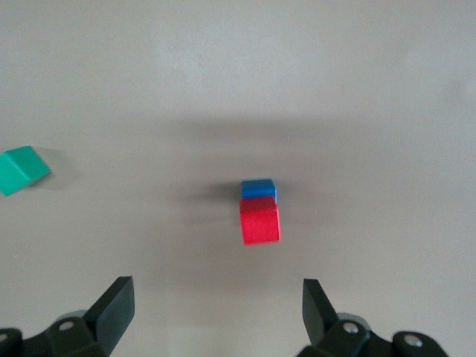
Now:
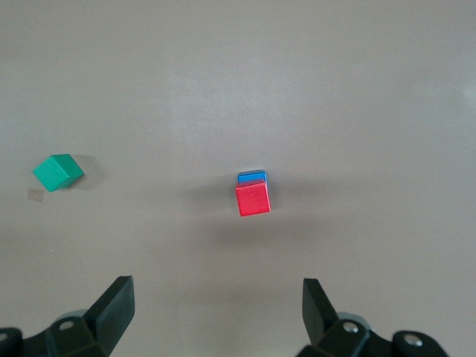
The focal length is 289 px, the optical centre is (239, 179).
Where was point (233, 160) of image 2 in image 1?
[236, 165]
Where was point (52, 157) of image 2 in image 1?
[7, 154]
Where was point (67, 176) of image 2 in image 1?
[28, 179]
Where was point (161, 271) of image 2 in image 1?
[147, 282]
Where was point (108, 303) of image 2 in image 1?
on the gripper
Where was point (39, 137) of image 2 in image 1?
out of view
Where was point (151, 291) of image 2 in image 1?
[136, 301]
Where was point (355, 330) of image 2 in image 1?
on the gripper
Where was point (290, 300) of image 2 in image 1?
[288, 316]
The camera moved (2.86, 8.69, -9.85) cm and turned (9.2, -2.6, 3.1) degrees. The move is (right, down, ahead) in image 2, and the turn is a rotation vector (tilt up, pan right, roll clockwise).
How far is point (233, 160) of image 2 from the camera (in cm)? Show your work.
Match in image 1: (236, 165)
Lens distortion: small
Without the rotation = (236, 165) rotated by (-9.2, 2.6, -3.1) degrees = (250, 211)
Parallax in y = 211 - 160 = 51 px
Pixels from centre = 211 - 179 = 32 px
Depth = (focal length * move down - pixels from centre * move ahead) / parallax = (289 * 8.69 - 32 * (-9.85)) / 51 = (2511.41 - (-315.2)) / 51 = 2826.61 / 51 = 55.4 cm
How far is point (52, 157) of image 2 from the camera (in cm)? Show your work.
Match in image 1: (7, 154)
Lens distortion: small
Without the rotation = (7, 154) rotated by (-9.2, 2.6, -3.1) degrees = (28, 212)
Parallax in y = 212 - 157 = 55 px
Pixels from centre = 212 - 179 = 33 px
Depth = (focal length * move down - pixels from centre * move ahead) / parallax = (289 * 8.69 - 33 * (-9.85)) / 55 = (2511.41 - (-325.05)) / 55 = 2836.46 / 55 = 51.6 cm
